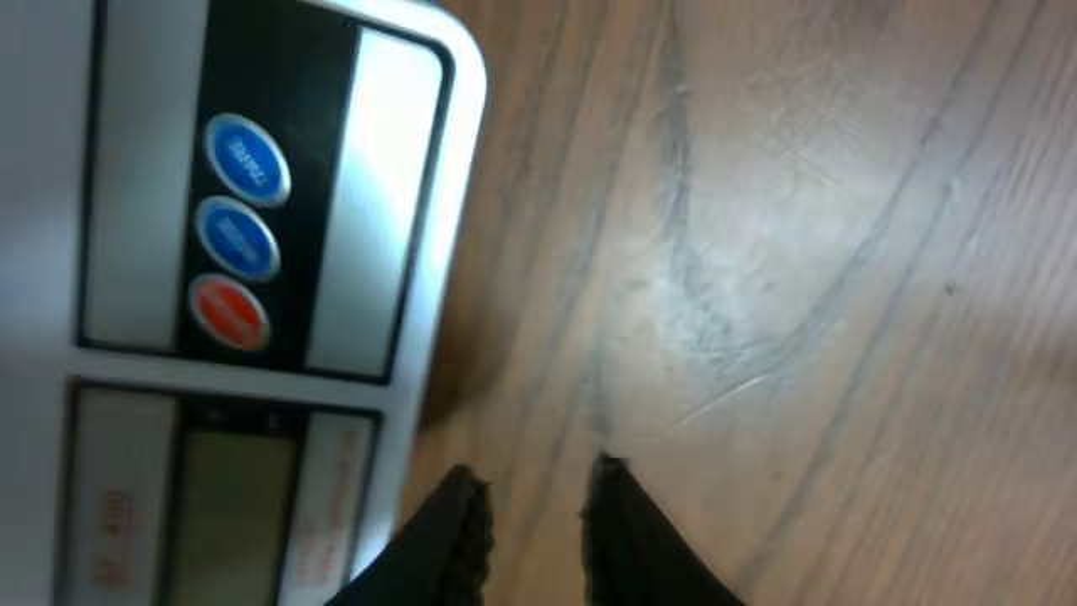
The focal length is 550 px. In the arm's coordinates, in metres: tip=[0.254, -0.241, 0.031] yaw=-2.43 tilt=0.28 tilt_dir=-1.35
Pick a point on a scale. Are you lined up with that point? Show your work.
Scale: at (229, 209)
Where the gripper would land: (516, 406)
Offset right in the image ~ -0.053 m
Offset up in the image ~ 0.049 m
Image right, in the arm's axes = (cos(yaw), sin(yaw)) = (cos(-2.43), sin(-2.43)) = (-0.757, -0.653)
Image up, in the arm's axes = (-sin(yaw), cos(yaw)) = (0.653, -0.757)
Move = offset right * image right + offset up * image up = -0.053 * (-0.757, -0.653) + 0.049 * (0.653, -0.757) = (0.072, -0.002) m
Goal = tip + move = (0.254, -0.241) + (0.072, -0.002) = (0.326, -0.243) m
Length of the move = sqrt(0.072**2 + (-0.002)**2) = 0.072 m
Lined up (within 0.02 m)? 0.072 >= 0.02, so no
